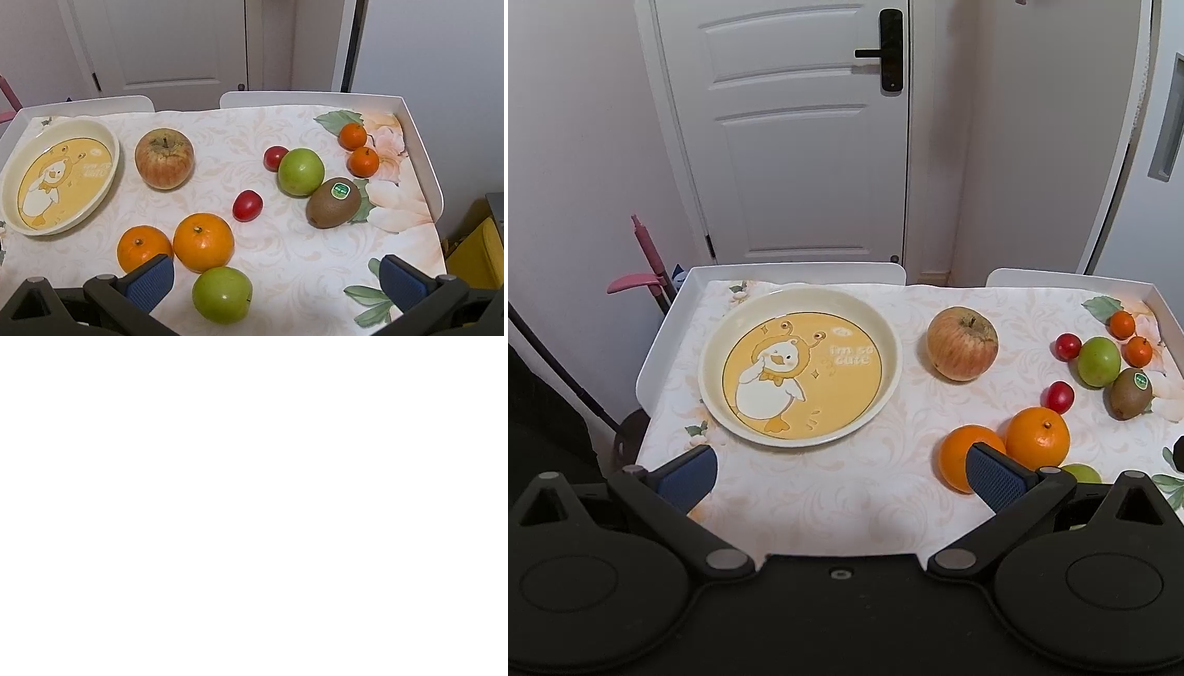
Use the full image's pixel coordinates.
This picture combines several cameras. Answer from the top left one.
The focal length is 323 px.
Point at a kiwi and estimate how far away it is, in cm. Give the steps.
Location: (334, 202)
Edge pixels: (311, 225), (354, 184)
Size in pixels = sqrt((354 - 311)**2 + (225 - 184)**2) = 59 px
Real size ~ 6.5 cm
Depth = focal length * real size / size in pixels = 323 * 6.5 / 59 = 35.6 cm
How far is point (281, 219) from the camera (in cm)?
36.2
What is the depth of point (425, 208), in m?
0.36
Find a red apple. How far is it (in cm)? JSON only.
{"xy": [164, 164], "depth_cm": 33.9}
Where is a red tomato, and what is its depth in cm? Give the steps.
Location: (247, 206)
Edge pixels: (240, 222), (255, 191)
Size in pixels = sqrt((255 - 240)**2 + (222 - 191)**2) = 34 px
Real size ~ 3.7 cm
Depth = focal length * real size / size in pixels = 323 * 3.7 / 34 = 35.2 cm
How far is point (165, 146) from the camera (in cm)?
35.1
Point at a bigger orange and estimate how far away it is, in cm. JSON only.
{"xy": [204, 241], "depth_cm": 29.3}
